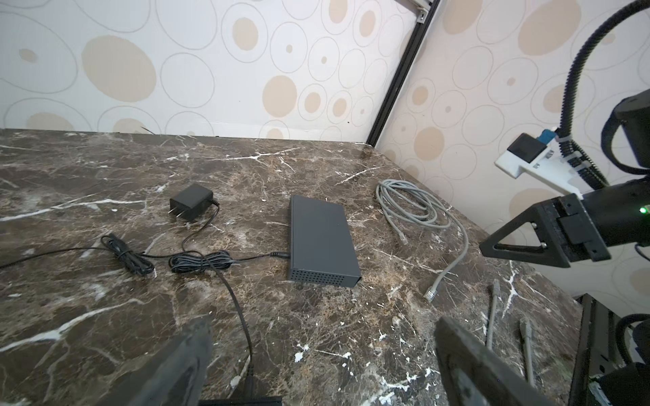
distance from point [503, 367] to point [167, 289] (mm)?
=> 294 millimeters
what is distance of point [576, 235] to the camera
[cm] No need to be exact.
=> 23 centimeters
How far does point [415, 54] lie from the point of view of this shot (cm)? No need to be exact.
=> 77 centimeters
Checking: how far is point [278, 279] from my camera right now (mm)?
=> 305 millimeters
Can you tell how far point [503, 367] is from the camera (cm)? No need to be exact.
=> 7 centimeters
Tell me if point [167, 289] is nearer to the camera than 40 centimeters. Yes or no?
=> yes
